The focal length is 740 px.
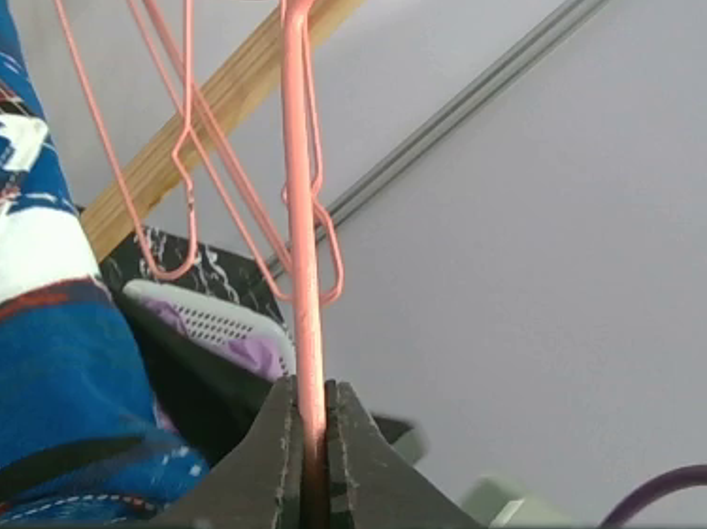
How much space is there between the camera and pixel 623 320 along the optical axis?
92.7 centimetres

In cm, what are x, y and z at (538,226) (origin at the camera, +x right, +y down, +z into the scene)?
(25.3, -5.1, 101.7)

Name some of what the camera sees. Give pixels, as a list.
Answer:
- pink hanger (302, 204)

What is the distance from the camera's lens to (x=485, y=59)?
107.6 cm

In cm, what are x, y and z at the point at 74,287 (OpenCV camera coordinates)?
(-8.2, 0.7, 21.2)

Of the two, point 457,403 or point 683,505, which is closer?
point 683,505

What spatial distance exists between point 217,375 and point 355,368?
2.993 feet

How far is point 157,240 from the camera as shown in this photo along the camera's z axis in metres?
1.066

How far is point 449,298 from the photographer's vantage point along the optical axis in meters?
1.071

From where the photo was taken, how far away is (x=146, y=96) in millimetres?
876

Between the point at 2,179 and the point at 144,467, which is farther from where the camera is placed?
the point at 2,179

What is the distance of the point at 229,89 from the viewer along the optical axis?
0.582 m

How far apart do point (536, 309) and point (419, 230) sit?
226mm

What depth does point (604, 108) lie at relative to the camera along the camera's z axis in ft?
3.283

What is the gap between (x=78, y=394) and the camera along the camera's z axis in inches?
7.35

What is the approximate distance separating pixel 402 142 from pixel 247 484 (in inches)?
43.07

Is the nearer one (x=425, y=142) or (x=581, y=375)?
(x=581, y=375)

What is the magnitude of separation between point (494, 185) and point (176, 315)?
0.499 m
